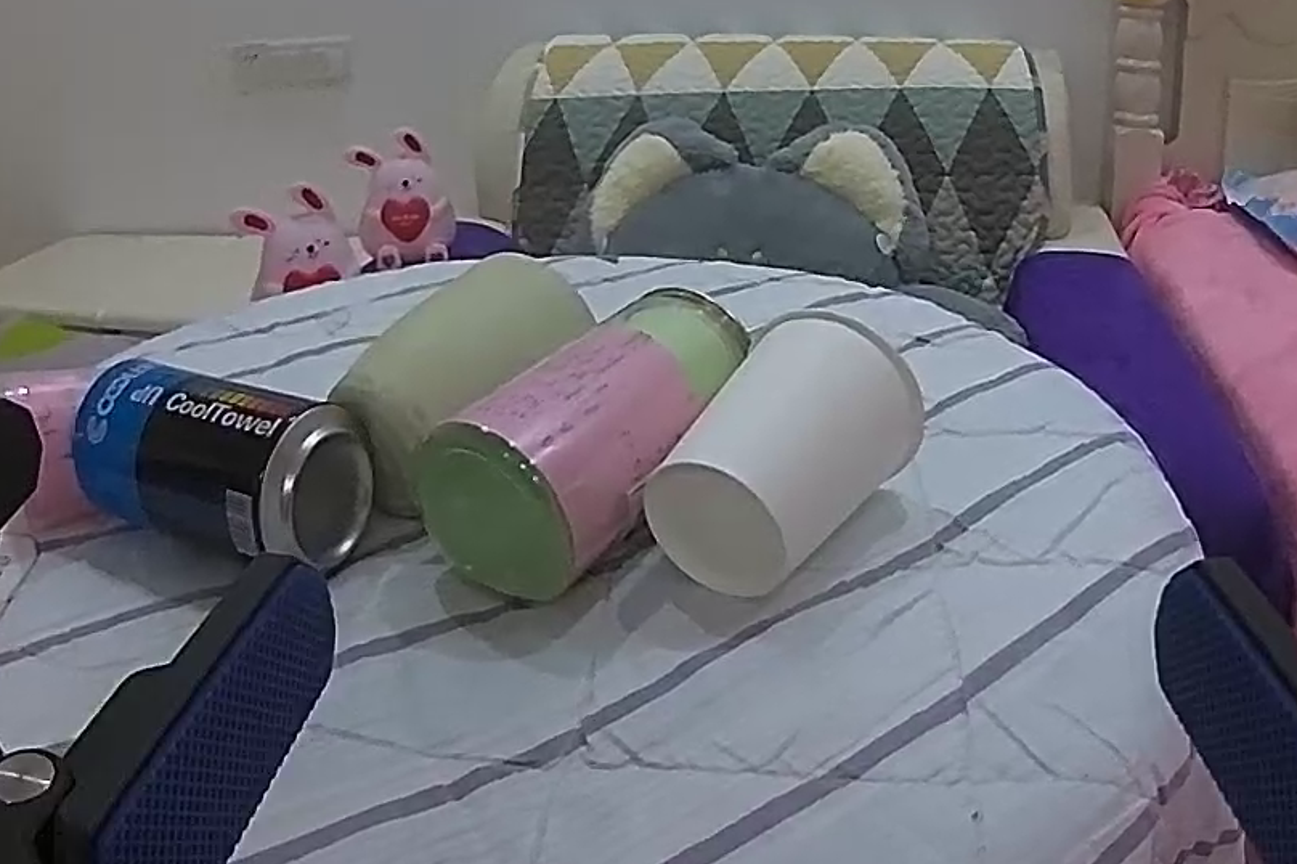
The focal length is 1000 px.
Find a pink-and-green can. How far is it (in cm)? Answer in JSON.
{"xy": [581, 458], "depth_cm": 29.5}
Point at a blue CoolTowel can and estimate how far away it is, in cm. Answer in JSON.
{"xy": [227, 458], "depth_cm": 28.8}
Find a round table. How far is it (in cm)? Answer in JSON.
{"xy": [631, 806], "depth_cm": 21.8}
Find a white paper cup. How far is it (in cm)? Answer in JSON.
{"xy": [780, 458], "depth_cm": 29.3}
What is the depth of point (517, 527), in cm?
29.3
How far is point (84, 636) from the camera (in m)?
0.26
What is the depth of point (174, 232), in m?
1.62
